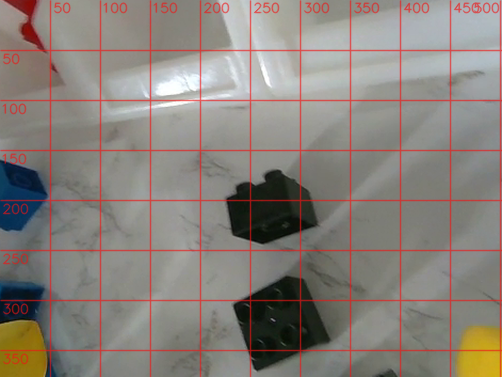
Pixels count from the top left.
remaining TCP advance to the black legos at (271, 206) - 0.09 m
